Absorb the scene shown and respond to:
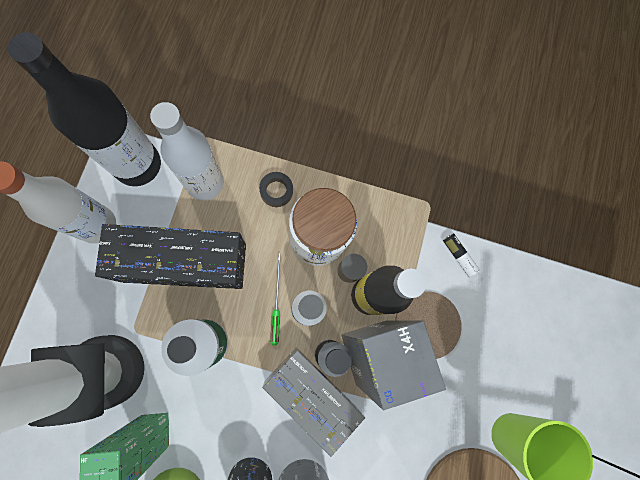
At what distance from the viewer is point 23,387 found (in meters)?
0.396

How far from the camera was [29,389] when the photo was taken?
40.4 cm

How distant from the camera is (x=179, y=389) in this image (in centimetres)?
64.3

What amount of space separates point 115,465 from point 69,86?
0.385 meters

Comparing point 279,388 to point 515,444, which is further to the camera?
point 279,388

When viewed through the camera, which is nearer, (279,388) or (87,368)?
(87,368)

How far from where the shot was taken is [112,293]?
2.165 ft

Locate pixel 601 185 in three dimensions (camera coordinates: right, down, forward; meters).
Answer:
(0.935, -0.181, 1.480)

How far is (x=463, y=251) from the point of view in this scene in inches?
27.13

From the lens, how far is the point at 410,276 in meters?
0.460

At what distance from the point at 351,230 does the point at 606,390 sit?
486 mm

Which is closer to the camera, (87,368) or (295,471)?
(87,368)

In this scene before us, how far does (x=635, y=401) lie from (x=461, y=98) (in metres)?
1.088

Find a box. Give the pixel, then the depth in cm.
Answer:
(394, 362), 48.1 cm

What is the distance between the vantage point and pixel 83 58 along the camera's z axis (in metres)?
1.426

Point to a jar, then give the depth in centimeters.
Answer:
(321, 226), 56.3 centimeters

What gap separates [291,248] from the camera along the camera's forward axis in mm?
683

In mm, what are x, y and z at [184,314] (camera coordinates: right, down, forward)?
(-201, 110, 661)

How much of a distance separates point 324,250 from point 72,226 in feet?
1.061
